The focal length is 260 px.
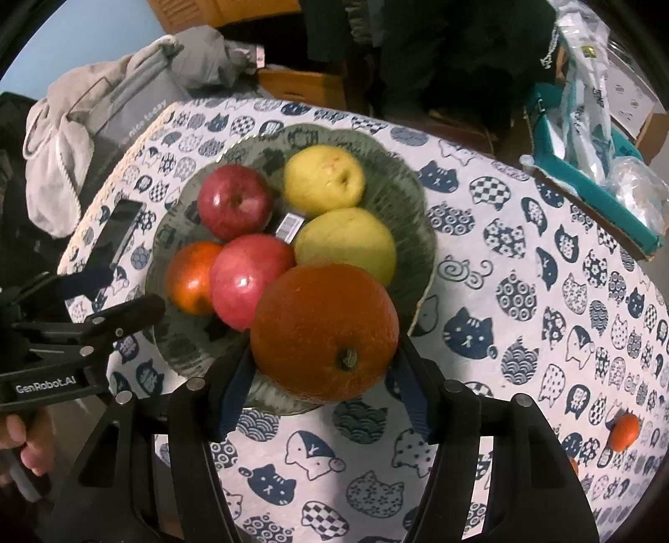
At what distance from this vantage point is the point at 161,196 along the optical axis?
301 mm

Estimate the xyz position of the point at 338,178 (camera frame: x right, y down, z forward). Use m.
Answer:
(0.010, -0.065, 0.176)

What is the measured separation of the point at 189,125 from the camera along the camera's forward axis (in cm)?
32.8

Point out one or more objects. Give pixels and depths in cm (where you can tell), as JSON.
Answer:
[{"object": "small tangerine", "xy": [623, 432]}, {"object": "grey-green plate", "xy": [418, 217], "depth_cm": 16.4}]

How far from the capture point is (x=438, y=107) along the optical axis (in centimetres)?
57.5

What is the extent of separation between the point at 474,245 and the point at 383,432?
0.16m

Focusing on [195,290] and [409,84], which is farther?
[409,84]

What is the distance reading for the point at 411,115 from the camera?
0.58 m

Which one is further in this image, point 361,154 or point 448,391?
point 361,154

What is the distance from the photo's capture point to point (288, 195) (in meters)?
0.20

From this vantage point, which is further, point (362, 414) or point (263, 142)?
point (263, 142)

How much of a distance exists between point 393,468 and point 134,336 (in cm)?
27.8

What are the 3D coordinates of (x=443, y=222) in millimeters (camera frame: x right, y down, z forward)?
(100, -40, 198)

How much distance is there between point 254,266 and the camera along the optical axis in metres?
0.15

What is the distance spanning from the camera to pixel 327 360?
0.08m

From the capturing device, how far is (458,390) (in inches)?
2.70

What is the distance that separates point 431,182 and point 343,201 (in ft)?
0.33

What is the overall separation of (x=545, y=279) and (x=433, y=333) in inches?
4.81
